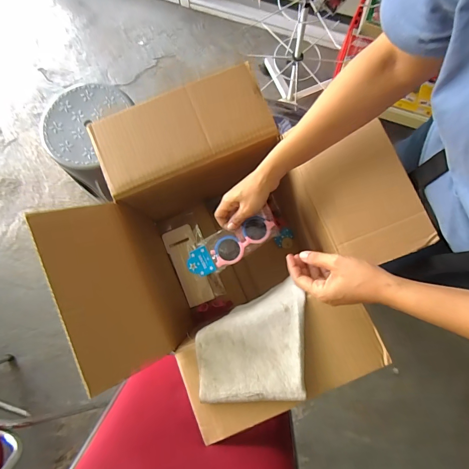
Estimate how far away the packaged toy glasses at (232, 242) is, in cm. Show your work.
Edge pixels: (187, 268), (275, 221)
Actual size ≈ 18.0 cm
Size in pixels = √((275 − 187)² + (268 − 221)²) = 100 px
Focal length ≈ 310 px
Depth = focal length × actual size ÷ size in pixels = 310 × 18.0 ÷ 100 = 55.8 cm
